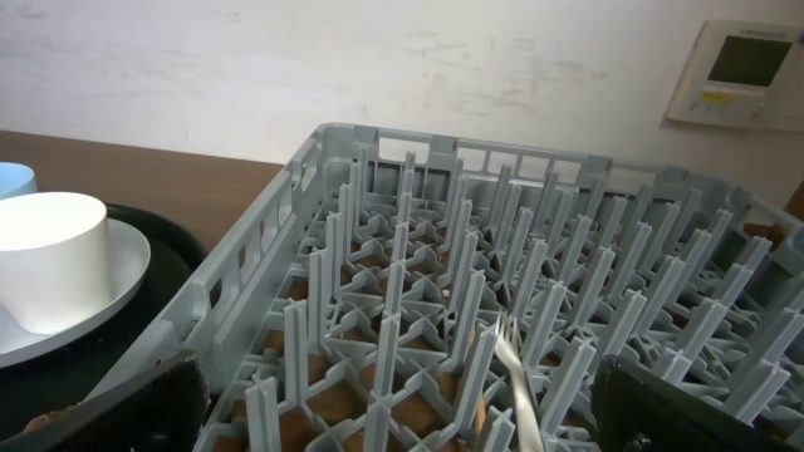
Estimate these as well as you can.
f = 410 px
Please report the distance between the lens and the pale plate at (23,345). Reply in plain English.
It's roughly 26.2 centimeters from the lens.
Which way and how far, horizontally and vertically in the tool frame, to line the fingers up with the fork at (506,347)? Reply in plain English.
The alignment correction needed for the fork at (506,347) in the tool frame is 8.0 centimeters to the right and 13.9 centimeters down.
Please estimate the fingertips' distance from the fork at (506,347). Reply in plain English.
The fingertips are 23.2 centimeters from the fork at (506,347).
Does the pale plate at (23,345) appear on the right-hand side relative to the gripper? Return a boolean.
false
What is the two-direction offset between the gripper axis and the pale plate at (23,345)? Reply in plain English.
To line the gripper up with the pale plate at (23,345) in its own frame, it should move 24.4 centimeters to the left and 10.9 centimeters down.
